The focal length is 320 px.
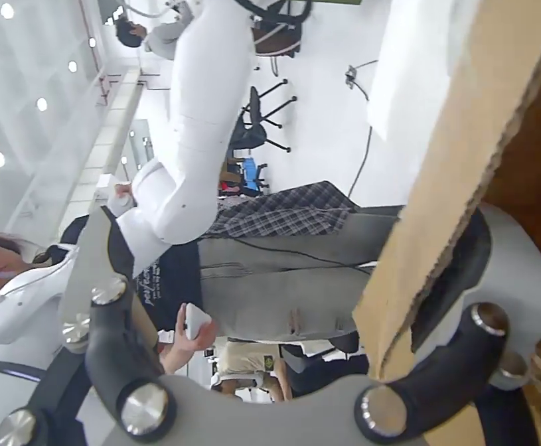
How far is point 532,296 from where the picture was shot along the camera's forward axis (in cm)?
7.2

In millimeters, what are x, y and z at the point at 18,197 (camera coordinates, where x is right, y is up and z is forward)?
(-3659, 355, 4516)

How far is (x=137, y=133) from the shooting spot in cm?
542.5

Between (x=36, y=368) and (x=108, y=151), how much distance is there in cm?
543.1

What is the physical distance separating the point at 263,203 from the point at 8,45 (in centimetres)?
553.0

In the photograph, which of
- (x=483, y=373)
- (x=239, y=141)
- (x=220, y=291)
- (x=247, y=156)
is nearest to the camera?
(x=483, y=373)

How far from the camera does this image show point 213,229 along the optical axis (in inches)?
31.83

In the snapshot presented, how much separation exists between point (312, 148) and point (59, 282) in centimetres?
232.5

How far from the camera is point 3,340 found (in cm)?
43.1

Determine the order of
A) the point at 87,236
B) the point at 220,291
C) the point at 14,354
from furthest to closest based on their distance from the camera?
the point at 220,291
the point at 14,354
the point at 87,236

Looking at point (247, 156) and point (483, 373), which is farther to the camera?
point (247, 156)

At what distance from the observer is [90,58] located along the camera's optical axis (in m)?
5.52

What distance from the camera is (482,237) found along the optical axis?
81 millimetres

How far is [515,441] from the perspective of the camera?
2.72 inches

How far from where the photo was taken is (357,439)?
56mm

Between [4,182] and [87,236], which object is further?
[4,182]

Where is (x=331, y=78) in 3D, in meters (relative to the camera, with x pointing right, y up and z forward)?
(0.414, 0.998, 2.102)

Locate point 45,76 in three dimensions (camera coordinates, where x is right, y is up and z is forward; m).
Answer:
(-3.584, 2.293, 4.756)

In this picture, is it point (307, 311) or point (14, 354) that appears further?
point (307, 311)

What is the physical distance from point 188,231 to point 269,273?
0.38 metres

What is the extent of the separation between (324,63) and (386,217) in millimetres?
1780

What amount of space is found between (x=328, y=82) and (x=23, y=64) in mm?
4831

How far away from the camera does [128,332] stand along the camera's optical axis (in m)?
0.08
